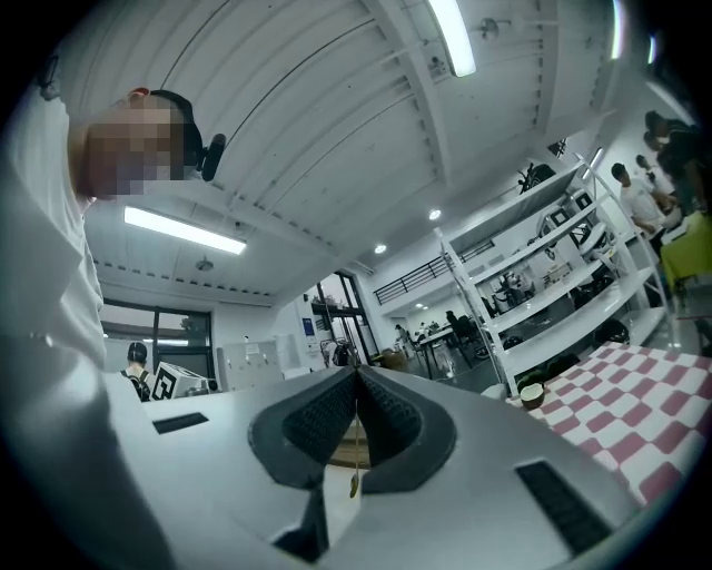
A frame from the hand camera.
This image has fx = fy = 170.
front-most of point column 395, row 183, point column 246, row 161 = point column 246, row 161
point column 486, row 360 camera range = 2.38m
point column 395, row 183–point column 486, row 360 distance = 3.19m
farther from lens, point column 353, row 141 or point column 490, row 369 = point column 490, row 369
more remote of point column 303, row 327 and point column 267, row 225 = point column 303, row 327
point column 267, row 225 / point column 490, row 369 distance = 3.59m
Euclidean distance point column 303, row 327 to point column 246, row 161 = 3.53m
